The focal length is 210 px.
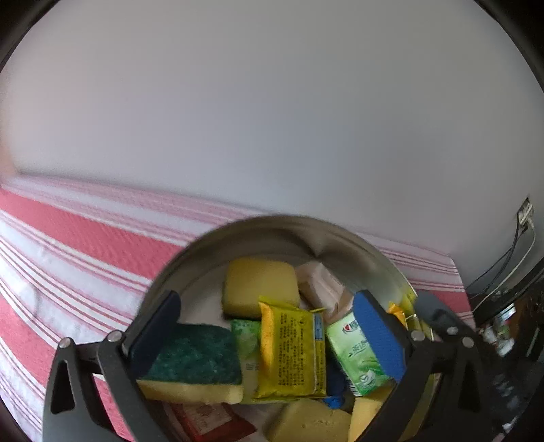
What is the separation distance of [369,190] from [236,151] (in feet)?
0.585

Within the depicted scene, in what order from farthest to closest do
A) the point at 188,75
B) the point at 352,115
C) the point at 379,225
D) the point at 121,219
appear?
the point at 379,225 → the point at 121,219 → the point at 352,115 → the point at 188,75

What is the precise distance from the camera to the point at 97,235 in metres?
0.210

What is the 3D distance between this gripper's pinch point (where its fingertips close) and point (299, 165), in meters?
0.159

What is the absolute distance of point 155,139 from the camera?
0.208m

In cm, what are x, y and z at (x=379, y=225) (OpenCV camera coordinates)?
(18.1, -1.0, 30.7)

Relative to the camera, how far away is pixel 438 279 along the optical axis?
1.041ft

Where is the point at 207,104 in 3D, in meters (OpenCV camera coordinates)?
(-0.062, -0.131, 0.181)

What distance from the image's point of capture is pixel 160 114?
0.185 metres

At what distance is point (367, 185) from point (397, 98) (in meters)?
0.123

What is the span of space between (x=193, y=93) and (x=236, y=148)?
0.265ft

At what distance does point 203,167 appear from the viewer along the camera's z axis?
0.242 m

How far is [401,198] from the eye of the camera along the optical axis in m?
0.261

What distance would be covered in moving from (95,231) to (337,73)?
33.9 cm

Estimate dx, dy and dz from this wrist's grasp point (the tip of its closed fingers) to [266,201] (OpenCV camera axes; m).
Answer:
(-0.002, -0.076, 0.150)

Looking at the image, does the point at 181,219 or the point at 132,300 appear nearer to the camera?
the point at 132,300

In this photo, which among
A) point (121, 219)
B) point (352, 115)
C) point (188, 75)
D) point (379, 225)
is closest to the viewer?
point (188, 75)

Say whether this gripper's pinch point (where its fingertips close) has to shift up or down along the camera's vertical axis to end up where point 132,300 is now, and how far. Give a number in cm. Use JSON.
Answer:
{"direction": "down", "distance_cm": 3.6}

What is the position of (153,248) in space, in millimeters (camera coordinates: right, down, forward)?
(-136, 20, 224)

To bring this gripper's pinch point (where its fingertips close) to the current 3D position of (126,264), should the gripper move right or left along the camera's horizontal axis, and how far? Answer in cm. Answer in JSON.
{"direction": "left", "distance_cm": 16.1}

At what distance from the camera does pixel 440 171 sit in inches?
8.43

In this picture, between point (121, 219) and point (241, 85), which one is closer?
point (241, 85)

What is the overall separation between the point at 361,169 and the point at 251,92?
0.156 m

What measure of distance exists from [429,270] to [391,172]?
244mm

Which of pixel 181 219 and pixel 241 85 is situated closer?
pixel 241 85

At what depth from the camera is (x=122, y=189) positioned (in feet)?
0.863

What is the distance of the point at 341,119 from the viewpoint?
0.188m
